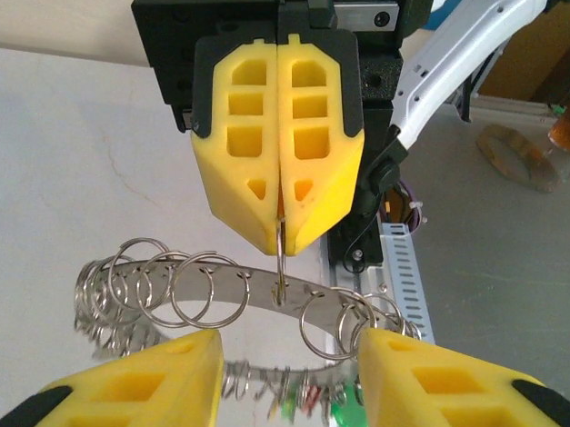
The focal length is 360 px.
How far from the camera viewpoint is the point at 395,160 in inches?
15.89

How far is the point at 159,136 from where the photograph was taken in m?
0.55

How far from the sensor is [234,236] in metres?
0.46

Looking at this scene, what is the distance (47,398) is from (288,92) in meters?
0.09

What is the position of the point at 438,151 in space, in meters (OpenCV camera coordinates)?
(0.265, -0.107, 0.614)

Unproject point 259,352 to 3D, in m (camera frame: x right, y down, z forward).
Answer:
(-0.027, 0.146, 0.376)

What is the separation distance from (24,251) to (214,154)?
1.387 ft

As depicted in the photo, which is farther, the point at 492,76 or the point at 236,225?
the point at 492,76

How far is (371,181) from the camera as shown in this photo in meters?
0.40

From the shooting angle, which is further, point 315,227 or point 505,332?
point 505,332

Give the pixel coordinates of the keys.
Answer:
[348,416]

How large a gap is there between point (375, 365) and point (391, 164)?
1.126ft

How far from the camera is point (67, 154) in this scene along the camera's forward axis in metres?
0.51

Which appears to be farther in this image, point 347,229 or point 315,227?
point 347,229

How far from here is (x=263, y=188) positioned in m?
0.10

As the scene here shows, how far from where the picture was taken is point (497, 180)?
1.933 ft

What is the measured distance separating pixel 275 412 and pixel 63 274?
0.28 metres

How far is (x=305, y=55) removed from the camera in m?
0.11
